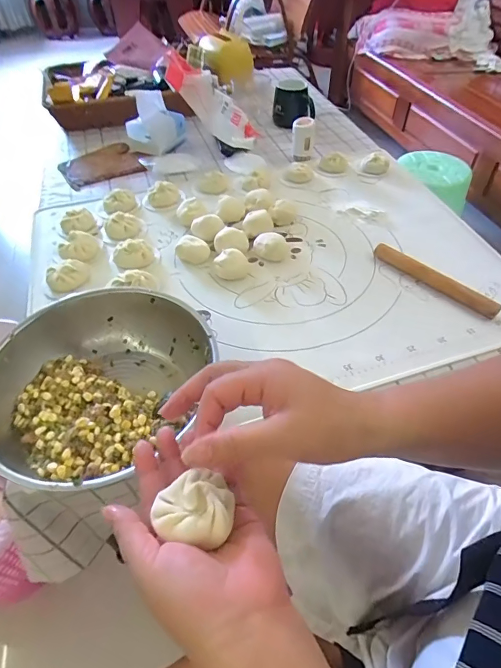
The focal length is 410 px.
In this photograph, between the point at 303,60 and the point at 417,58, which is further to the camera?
the point at 303,60

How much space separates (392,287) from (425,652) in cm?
47.3

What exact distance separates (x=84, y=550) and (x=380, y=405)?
1.663ft

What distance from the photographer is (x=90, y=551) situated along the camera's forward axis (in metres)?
0.57

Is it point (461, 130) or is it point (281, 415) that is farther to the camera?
point (461, 130)

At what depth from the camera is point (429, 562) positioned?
36.0 centimetres

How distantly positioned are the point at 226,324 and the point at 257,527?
1.238 feet

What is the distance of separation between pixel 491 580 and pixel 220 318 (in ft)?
1.46

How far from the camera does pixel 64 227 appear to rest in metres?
0.76

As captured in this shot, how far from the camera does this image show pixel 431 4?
1831 mm

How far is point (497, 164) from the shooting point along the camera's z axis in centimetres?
132.5

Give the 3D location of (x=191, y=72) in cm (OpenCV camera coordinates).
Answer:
(-12.2, -54.3, 84.7)

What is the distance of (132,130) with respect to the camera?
94.9cm

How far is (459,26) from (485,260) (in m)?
1.79

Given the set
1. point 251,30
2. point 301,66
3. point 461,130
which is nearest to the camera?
point 461,130

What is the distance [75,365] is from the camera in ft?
1.76

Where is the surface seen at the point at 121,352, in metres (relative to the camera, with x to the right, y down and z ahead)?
(-0.181, 0.026, 0.575)

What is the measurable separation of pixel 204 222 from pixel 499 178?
3.706 ft

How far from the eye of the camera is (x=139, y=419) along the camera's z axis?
45.6cm

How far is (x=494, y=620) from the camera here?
240 millimetres

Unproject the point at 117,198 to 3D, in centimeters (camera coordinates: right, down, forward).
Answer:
(-26.3, -26.8, 80.7)

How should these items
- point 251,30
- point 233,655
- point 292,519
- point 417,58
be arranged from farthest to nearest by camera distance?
point 251,30 > point 417,58 > point 292,519 > point 233,655

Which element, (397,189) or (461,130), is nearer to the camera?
(397,189)
